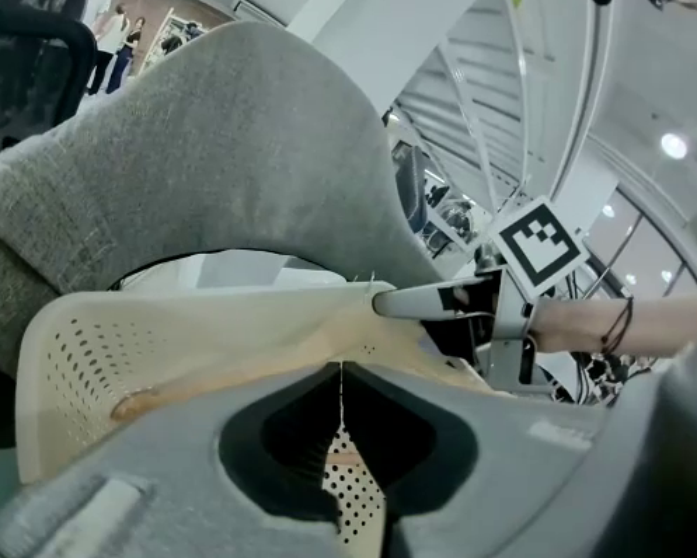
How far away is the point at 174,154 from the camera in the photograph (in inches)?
4.85

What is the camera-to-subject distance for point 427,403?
6.8cm

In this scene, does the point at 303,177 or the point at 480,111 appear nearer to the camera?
the point at 303,177

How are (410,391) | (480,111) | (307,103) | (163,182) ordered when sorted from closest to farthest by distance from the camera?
(410,391) → (163,182) → (307,103) → (480,111)

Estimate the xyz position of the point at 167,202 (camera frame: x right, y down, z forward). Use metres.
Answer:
(-0.157, -0.063, 0.142)

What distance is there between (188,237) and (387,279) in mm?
291

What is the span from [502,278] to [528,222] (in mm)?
51

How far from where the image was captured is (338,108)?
227 mm

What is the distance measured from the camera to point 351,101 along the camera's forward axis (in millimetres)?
230

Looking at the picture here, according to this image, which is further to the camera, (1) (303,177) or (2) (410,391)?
(1) (303,177)

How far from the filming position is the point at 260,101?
16.2 centimetres

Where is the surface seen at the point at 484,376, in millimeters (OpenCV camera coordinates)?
(125, 92, 170)

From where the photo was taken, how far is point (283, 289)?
18.3 cm

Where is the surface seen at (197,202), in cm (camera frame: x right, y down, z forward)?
(-14.8, -7.2, 17.1)

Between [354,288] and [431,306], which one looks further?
[354,288]

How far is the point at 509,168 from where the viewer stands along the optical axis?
1.490 metres

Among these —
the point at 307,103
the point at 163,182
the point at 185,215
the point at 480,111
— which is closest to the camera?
the point at 163,182

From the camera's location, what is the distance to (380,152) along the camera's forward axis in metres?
0.279

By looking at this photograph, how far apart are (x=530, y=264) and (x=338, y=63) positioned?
401 millimetres

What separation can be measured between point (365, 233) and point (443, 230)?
111.8 centimetres

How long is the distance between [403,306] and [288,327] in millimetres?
117

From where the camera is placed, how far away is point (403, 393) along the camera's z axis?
7.6 centimetres

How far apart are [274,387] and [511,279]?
0.172m
